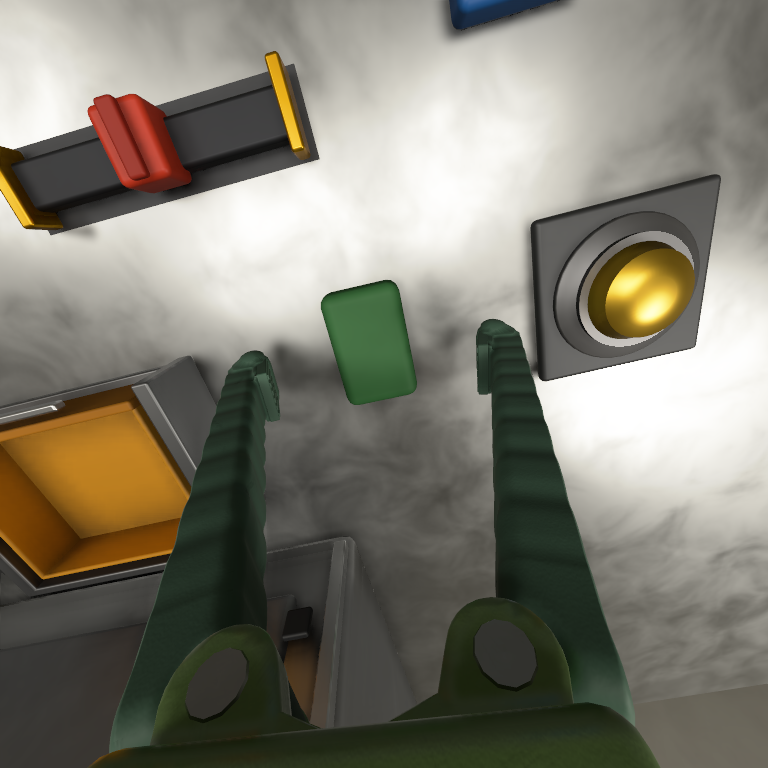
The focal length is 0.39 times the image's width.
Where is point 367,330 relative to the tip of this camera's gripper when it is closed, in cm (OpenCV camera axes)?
(-0.5, -2.1, -1.1)

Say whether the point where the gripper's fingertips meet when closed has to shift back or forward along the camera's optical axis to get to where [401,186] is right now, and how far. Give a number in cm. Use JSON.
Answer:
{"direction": "back", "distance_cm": 2.1}

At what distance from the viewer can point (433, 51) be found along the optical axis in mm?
186

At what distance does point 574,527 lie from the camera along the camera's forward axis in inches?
2.87

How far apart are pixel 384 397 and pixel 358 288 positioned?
0.080 metres

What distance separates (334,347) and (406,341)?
2.00 inches

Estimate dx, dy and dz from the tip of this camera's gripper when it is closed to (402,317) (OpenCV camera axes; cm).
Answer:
(1.9, -3.0, -1.0)

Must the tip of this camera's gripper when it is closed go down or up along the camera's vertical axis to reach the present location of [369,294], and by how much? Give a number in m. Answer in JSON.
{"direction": "up", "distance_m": 0.043}

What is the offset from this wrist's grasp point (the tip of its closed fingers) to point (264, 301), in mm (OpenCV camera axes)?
(-81, -44, 5)

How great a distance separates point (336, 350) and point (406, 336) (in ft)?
0.164

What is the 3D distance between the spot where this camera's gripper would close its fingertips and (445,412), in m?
0.085

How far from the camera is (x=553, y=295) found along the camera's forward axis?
0.762 ft

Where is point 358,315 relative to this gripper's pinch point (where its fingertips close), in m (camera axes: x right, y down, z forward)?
(-0.011, -0.030, -0.015)

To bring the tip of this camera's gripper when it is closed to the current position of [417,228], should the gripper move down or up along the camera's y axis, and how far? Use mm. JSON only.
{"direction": "up", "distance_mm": 90}

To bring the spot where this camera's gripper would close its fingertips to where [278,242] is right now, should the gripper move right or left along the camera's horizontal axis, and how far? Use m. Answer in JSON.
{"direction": "left", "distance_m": 0.066}

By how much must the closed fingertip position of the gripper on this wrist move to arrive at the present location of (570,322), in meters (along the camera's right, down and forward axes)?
(0.141, -0.028, 0.001)

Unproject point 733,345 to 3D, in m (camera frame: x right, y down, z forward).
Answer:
(0.281, -0.031, 0.262)

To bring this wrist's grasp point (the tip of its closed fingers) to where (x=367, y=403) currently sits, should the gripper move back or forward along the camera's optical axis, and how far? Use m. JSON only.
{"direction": "forward", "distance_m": 0.041}

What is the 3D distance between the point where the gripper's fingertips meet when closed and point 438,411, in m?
0.080

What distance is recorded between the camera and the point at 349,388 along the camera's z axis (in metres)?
0.240
